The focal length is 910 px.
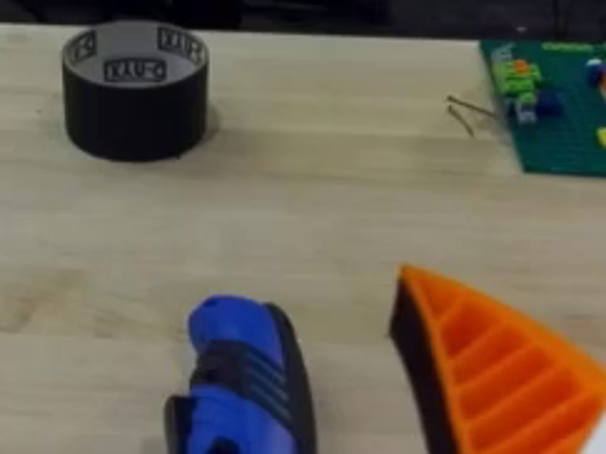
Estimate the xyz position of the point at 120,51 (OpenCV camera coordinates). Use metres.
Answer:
(-0.107, -0.104, 0.529)

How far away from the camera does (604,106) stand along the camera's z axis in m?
0.599

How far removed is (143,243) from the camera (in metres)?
0.455

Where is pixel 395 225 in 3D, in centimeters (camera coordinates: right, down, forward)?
(4.7, -0.1, 48.9)

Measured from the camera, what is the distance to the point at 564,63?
2.097ft

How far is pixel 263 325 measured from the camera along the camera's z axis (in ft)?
1.191

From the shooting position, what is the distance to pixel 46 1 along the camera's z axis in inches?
74.55

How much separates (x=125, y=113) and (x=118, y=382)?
0.173 m

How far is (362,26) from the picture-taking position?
9.345ft

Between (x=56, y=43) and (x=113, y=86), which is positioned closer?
(x=113, y=86)

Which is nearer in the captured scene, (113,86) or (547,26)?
(113,86)

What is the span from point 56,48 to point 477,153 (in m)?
0.286

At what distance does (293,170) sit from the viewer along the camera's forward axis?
521 mm

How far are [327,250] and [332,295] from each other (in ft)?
0.109

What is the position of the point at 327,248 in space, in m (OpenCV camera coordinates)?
(0.011, 0.011, 0.468)

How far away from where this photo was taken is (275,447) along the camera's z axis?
314mm

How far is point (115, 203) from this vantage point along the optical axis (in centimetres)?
47.9

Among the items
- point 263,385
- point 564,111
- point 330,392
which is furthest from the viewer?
point 564,111

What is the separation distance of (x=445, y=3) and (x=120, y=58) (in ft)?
8.669

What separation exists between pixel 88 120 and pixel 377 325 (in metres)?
0.200

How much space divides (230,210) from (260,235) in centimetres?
2.6

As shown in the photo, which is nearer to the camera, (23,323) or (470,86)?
(23,323)

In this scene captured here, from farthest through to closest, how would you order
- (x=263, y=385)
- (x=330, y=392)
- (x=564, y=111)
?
(x=564, y=111) > (x=330, y=392) > (x=263, y=385)
